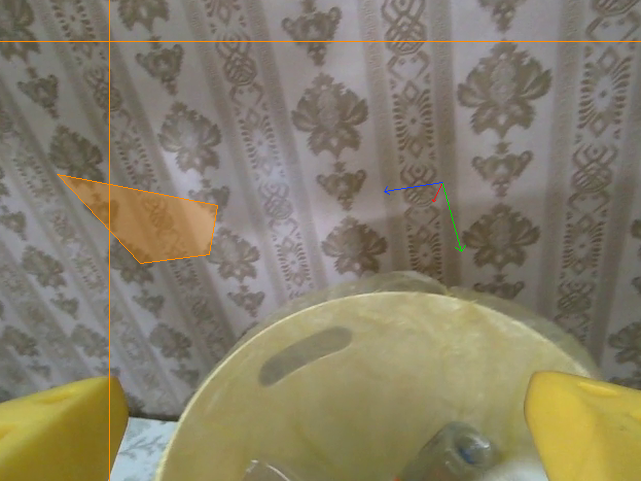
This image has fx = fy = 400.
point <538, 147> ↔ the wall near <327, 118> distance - 17.9 cm
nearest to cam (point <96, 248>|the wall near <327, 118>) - the wall near <327, 118>
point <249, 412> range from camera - 32.1 cm
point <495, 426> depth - 33.1 cm
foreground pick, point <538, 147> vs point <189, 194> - point <538, 147>
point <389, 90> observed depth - 33.2 cm
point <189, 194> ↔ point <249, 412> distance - 22.9 cm
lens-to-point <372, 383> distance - 37.3 cm
